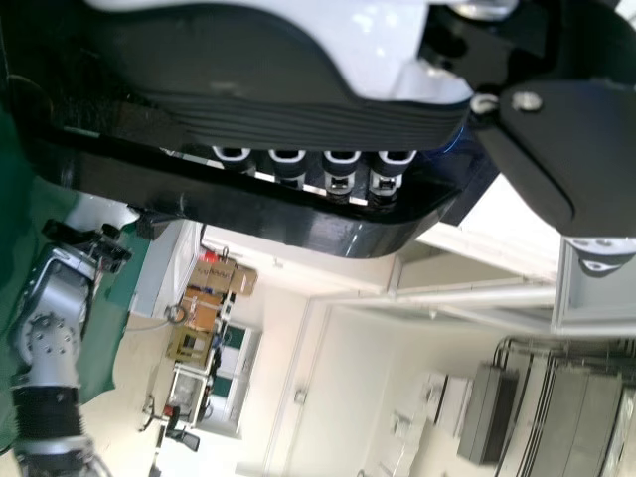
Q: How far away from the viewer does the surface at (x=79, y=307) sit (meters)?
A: Depth: 0.249 meters.
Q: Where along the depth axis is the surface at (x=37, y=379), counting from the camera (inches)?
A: 8.0 inches.
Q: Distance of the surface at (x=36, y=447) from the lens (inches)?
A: 7.1 inches from the camera.
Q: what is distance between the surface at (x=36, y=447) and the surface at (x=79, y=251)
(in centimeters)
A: They're about 14.6 centimeters apart.
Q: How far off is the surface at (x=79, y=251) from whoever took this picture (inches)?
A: Its depth is about 10.1 inches.
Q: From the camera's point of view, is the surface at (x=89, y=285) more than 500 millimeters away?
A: No.
